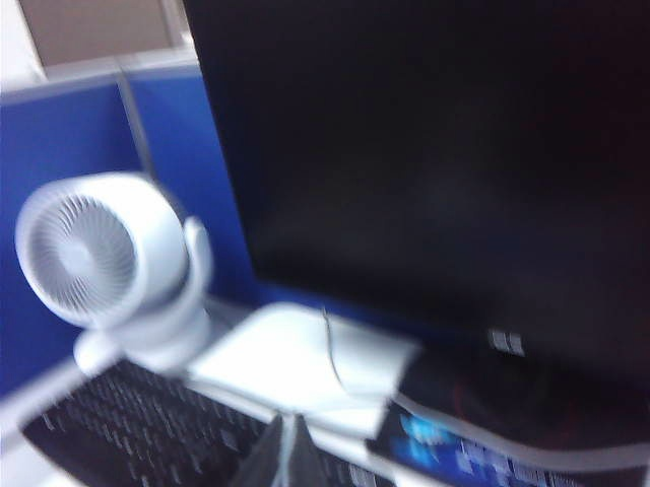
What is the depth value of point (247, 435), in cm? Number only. 50.7
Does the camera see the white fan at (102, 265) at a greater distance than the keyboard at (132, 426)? Yes
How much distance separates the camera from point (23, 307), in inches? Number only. 27.7
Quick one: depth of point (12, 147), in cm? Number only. 68.1
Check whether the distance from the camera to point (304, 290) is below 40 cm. No
